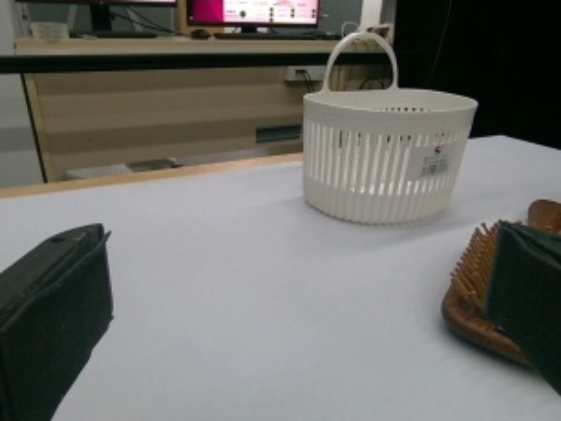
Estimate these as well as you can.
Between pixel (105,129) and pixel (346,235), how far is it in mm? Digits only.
1249
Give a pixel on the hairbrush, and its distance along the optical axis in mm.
(474,273), 244 mm
